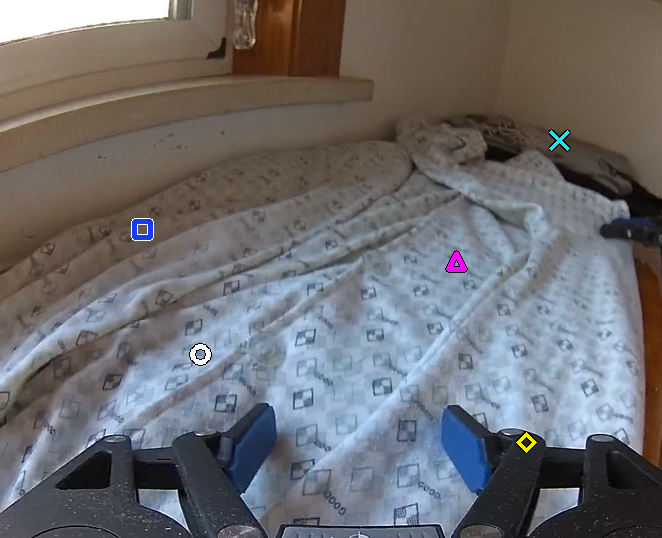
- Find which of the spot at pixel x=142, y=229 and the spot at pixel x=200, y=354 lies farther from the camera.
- The spot at pixel x=142, y=229.
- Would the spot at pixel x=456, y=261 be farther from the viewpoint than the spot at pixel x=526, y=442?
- Yes.
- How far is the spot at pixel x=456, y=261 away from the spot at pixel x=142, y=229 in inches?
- 9.0 inches.
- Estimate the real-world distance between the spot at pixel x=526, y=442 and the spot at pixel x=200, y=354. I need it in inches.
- 5.9 inches.
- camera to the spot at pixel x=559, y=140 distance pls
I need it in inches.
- 28.5 inches.
